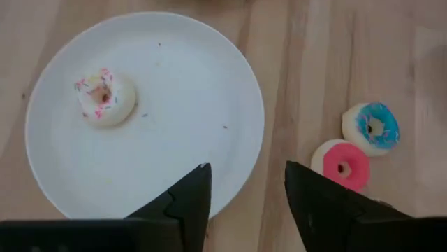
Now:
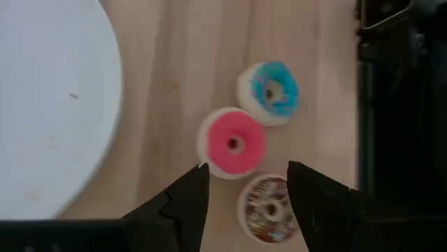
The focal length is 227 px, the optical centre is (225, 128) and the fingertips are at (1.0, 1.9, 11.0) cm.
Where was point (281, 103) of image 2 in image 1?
[382, 137]
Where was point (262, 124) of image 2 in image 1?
[366, 154]
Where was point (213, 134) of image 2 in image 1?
[327, 160]
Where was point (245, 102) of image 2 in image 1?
[351, 135]
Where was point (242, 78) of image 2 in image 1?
[347, 116]
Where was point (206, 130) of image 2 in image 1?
[321, 156]
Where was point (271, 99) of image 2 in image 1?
[372, 133]
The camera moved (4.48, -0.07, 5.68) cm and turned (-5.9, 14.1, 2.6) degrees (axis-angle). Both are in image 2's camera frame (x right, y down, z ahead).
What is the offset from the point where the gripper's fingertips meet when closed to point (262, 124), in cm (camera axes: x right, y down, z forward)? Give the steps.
Match in image 1: (366, 154)
Lens distortion: small
Without the rotation = (366, 154) rotated by (5.9, -14.1, -2.6) degrees = (298, 124)
Shift in x = 298 - 262 = 36 px
Pixels from centre = 298 - 225 = 73 px
Depth = (focal length × move right - pixels from centre × move ahead) / shift = (227 × 4.48 - 73 × 5.68) / 36 = (1016.96 - 414.64) / 36 = 602.32 / 36 = 16.7 cm
Right of the camera = (x - centre x) × depth / focal length = (262 - 225) × 16.7 / 227 = 2.7 cm
Down from the camera = (y - centre y) × depth / focal length = (124 - 128) × 16.7 / 227 = -0.3 cm
Offset = (right, down, depth) - fingertips = (2.7, -0.3, 16.7) - (1.0, 1.9, 11.0) = (1.7, -2.2, 5.7) cm
If I closed now, would that point be between the fingertips? no
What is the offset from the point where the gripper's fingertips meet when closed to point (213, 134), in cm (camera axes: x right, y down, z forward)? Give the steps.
Match in image 1: (327, 160)
Lens distortion: small
Without the rotation = (327, 160) rotated by (5.9, -14.1, -2.6) degrees = (266, 132)
Shift in x = 266 - 213 = 53 px
Pixels from centre = 266 - 225 = 41 px
Depth = (focal length × move right - pixels from centre × move ahead) / shift = (227 × 4.48 - 41 × 5.68) / 53 = (1016.96 - 232.88) / 53 = 784.08 / 53 = 14.8 cm
Right of the camera = (x - centre x) × depth / focal length = (213 - 225) × 14.8 / 227 = -0.8 cm
Down from the camera = (y - centre y) × depth / focal length = (134 - 128) × 14.8 / 227 = 0.4 cm
Offset = (right, down, depth) - fingertips = (-0.8, 0.4, 14.8) - (1.0, 1.9, 11.0) = (-1.8, -1.5, 3.8) cm
If I closed now, would that point be between the fingertips? no
